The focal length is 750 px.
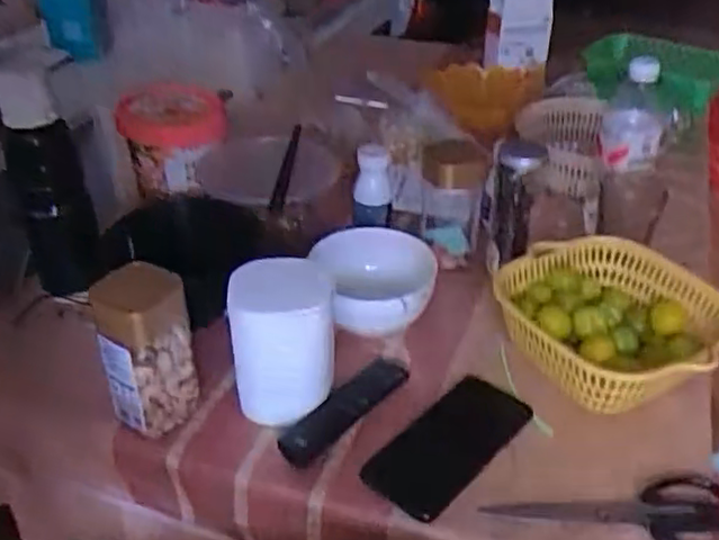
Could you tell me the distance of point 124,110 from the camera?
0.941 meters

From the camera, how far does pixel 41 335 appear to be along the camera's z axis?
0.777 metres

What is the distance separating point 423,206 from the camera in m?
1.010

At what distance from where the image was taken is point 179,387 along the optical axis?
65.5 cm

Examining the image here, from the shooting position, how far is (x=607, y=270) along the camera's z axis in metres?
0.801

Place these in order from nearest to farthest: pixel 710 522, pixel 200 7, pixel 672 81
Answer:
1. pixel 710 522
2. pixel 672 81
3. pixel 200 7

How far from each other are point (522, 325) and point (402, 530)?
0.694ft

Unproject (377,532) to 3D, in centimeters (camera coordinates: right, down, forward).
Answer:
(1.5, 21.2, 60.2)

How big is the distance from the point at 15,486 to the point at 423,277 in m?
0.470

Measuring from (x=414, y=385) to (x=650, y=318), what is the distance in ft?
0.802

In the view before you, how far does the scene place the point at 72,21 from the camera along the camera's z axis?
3.677ft

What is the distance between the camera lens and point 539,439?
0.666m

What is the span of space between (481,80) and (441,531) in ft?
2.960

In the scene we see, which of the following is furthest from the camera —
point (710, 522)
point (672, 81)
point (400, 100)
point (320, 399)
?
point (672, 81)

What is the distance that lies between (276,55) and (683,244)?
2.499 ft

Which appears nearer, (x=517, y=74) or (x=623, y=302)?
(x=623, y=302)

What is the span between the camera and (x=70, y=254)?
2.621ft

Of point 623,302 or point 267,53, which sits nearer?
point 623,302

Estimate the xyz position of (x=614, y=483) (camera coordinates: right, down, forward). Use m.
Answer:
(0.213, 0.178, 0.621)

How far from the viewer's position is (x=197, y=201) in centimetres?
90.2

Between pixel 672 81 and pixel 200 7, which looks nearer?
pixel 672 81

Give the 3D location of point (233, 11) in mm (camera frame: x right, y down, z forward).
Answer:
(-233, -478, 1397)

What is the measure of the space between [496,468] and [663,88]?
3.004 ft
